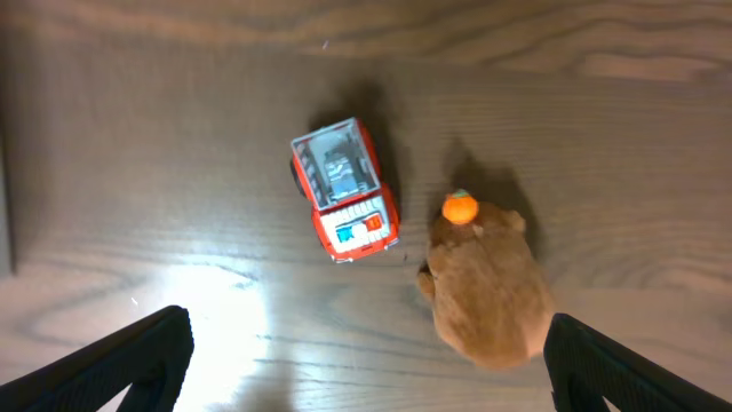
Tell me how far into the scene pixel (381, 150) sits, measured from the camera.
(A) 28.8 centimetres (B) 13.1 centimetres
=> (A)
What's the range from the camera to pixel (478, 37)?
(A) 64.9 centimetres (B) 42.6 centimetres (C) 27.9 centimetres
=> (C)
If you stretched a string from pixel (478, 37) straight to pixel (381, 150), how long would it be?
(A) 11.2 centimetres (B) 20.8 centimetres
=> (A)
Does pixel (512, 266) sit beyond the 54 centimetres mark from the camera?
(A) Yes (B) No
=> (B)
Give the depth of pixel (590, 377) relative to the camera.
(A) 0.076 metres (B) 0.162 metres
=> (A)
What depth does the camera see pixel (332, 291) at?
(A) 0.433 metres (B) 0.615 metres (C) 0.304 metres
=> (C)
